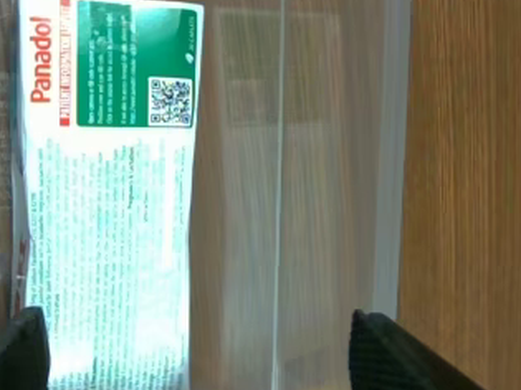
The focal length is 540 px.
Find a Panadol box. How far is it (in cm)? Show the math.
Location: (109, 174)
Edge pixels: (13, 202), (190, 208)
Apparent span = sqrt((190 - 13)^2 + (208 - 202)^2) = 177 px
Real span ≈ 4.9 cm
Distance = focal length * real span / apparent span = 540 * 4.9 / 177 = 14.9 cm
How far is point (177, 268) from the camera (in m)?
0.158
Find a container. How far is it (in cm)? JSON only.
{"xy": [353, 91], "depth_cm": 22.9}
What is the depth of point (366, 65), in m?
0.232
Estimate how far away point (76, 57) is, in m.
0.141
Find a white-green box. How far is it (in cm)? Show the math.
Location: (109, 223)
Edge pixels: (16, 202), (189, 207)
Apparent span = sqrt((189 - 16)^2 + (207 - 202)^2) = 173 px
Real span ≈ 4.8 cm
Distance = focal length * real span / apparent span = 540 * 4.8 / 173 = 15.0 cm
